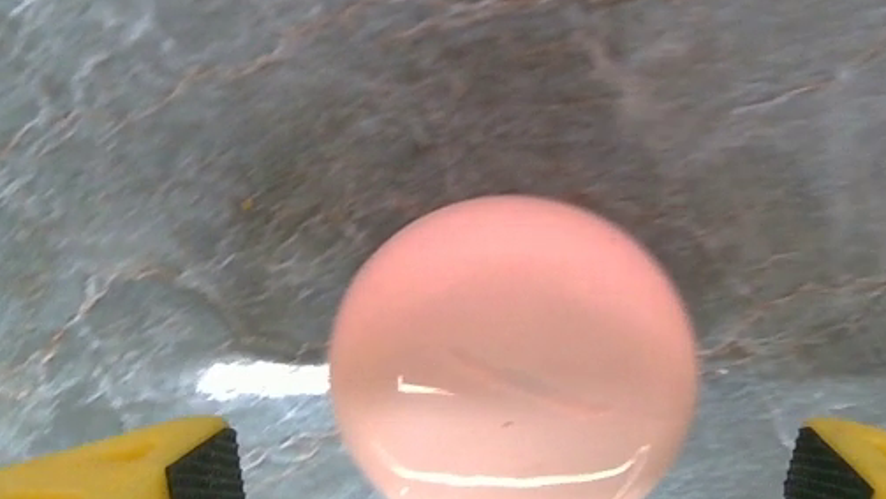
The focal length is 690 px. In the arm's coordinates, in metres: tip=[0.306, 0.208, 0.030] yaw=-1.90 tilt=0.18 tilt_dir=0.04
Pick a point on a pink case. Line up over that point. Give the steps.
Pink case: at (511, 367)
Going straight down, the gripper lands at: (513, 449)
Offset right in the picture ~ 0.000 m
Offset up in the picture ~ 0.015 m
Picture right, in the arm's axes = (cos(yaw), sin(yaw)) = (cos(-1.90), sin(-1.90)) = (-0.323, -0.946)
Picture up, in the arm's axes = (-sin(yaw), cos(yaw)) = (0.946, -0.323)
Move = offset right * picture right + offset up * picture up = 0.000 * (-0.323, -0.946) + 0.015 * (0.946, -0.323) = (0.014, -0.005) m
Goal = tip + move = (0.306, 0.208) + (0.014, -0.005) = (0.320, 0.203) m
Distance to move = sqrt(0.014**2 + (-0.005)**2) = 0.015 m
Already lined up (within 0.02 m)? 0.015 < 0.02, so yes
